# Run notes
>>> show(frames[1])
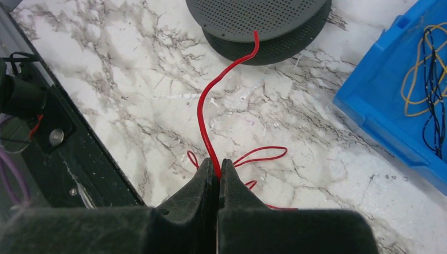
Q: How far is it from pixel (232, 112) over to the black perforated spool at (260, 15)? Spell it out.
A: Thirteen centimetres.
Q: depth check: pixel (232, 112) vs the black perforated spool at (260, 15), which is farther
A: Pixel (232, 112).
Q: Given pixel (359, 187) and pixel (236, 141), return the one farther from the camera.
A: Pixel (236, 141).
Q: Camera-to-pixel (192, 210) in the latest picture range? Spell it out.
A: Seven centimetres.
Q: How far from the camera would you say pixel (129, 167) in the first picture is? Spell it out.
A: Thirty-nine centimetres.
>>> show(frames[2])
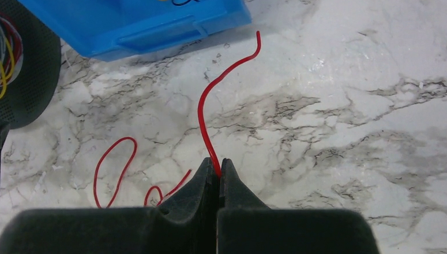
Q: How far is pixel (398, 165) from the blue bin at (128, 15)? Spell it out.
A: Thirty centimetres.
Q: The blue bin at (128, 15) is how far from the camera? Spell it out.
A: Twenty-seven centimetres.
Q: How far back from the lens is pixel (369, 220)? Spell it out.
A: Twenty-one centimetres.
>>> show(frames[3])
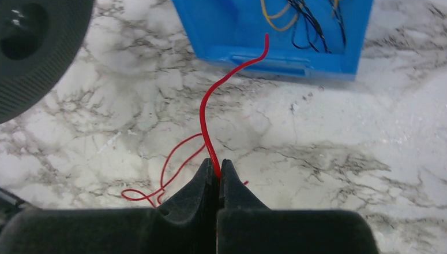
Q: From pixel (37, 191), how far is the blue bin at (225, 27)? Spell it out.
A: Forty-five centimetres.
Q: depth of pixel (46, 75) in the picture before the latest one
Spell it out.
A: Thirty-one centimetres.
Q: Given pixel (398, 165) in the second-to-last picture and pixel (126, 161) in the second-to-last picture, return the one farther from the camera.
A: Pixel (126, 161) in the second-to-last picture.
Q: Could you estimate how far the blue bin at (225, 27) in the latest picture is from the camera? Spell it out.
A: Twenty-seven centimetres.
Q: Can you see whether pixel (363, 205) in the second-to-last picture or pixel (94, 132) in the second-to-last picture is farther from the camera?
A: Pixel (94, 132) in the second-to-last picture.
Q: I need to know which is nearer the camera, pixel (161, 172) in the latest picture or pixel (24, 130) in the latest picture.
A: Pixel (161, 172) in the latest picture.
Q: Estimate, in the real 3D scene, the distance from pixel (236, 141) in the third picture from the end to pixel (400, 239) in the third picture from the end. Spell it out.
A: Twenty-two centimetres.
